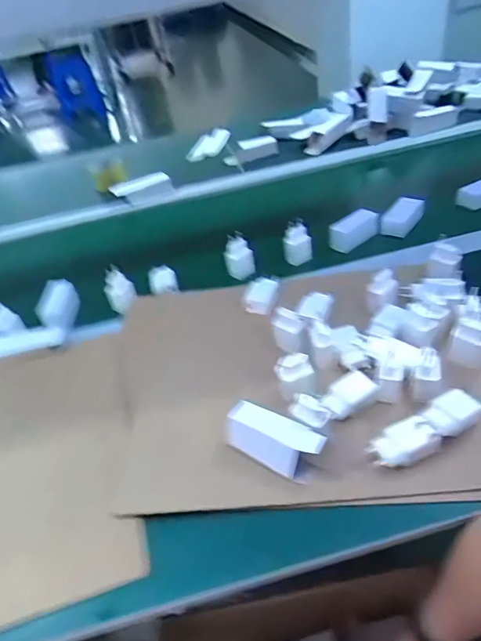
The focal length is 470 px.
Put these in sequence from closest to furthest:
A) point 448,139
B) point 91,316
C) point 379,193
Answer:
point 91,316 → point 448,139 → point 379,193

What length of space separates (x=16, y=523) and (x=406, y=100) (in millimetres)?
1220

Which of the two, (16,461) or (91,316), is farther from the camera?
(91,316)

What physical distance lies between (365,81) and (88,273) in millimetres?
847

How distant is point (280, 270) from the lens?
0.850 m

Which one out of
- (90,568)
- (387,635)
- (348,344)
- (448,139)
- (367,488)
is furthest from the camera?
(448,139)

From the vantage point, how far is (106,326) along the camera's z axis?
78.9 cm

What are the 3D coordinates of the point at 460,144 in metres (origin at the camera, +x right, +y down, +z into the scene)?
(0.540, -0.432, 1.162)

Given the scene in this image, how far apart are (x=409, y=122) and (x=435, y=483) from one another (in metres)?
0.974

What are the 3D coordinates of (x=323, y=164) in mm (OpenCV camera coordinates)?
(200, -372, 1130)

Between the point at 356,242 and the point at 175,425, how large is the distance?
0.481m

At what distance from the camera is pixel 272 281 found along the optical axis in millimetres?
751

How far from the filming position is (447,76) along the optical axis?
4.018ft

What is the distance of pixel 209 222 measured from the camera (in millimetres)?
1156

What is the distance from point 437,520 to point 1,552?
603 millimetres

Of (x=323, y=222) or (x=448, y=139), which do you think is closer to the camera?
(x=448, y=139)

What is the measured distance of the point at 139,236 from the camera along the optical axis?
1.139 meters

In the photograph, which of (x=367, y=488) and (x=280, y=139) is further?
(x=280, y=139)

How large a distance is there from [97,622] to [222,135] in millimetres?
1189

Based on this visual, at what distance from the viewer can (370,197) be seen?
4.300 ft

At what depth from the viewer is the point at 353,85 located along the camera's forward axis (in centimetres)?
120.1

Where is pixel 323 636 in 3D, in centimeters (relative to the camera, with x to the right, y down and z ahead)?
(15.4, 58.8, 87.9)

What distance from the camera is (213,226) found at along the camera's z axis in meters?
1.167
